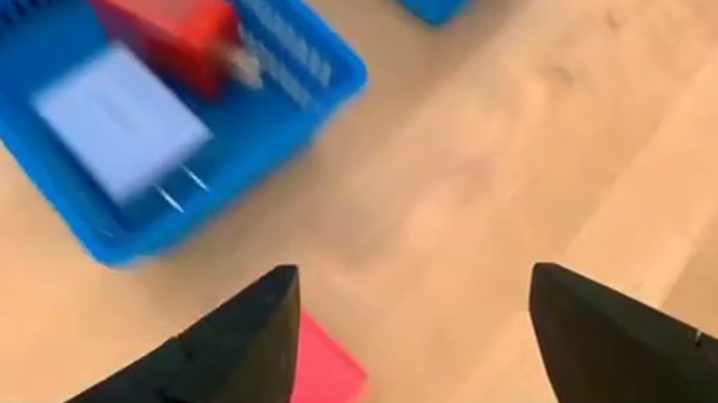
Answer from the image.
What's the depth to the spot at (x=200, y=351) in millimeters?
71
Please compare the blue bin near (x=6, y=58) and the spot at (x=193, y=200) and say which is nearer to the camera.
spot at (x=193, y=200)
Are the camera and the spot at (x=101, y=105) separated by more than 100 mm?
yep
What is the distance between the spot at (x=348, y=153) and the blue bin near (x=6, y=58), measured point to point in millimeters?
156
